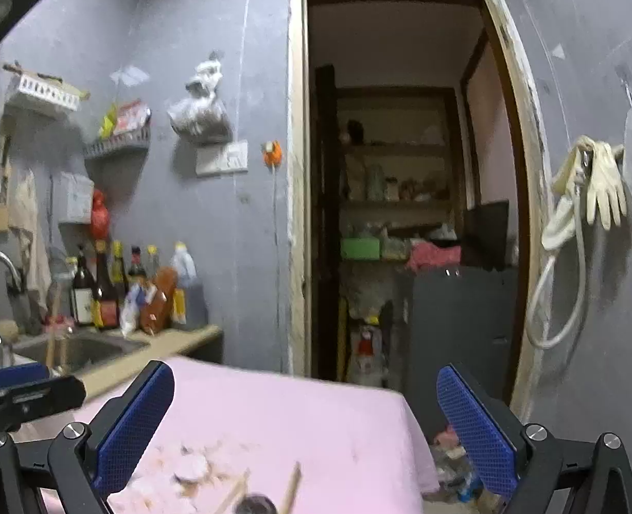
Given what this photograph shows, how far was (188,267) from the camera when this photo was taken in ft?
2.763

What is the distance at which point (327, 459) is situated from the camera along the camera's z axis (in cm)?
31.3

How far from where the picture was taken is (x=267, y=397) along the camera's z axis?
465 millimetres

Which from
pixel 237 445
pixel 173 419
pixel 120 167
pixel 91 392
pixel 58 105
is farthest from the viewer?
pixel 120 167

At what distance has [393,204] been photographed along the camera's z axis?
205.4cm

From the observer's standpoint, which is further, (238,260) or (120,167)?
(120,167)

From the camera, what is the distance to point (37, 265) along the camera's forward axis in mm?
650

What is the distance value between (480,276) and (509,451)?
120.4 centimetres

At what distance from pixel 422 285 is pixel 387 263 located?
931 millimetres

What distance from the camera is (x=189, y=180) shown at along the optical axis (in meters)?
0.907

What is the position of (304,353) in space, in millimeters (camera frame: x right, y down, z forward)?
(-32, 277, 884)

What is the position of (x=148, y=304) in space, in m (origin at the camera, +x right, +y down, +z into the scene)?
(-0.464, 0.129, 0.789)

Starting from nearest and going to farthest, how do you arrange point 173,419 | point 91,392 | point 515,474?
point 515,474
point 173,419
point 91,392

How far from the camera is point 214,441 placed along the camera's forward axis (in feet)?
1.110

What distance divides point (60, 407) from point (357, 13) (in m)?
2.026

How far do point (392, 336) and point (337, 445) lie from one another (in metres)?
1.293

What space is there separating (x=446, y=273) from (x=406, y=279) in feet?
0.571

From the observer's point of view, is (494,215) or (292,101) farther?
(494,215)

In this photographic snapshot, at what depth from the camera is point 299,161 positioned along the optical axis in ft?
2.817

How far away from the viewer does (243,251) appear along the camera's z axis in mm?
886

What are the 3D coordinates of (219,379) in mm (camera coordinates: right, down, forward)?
(-172, 218, 519)

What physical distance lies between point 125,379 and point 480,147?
1.933 meters
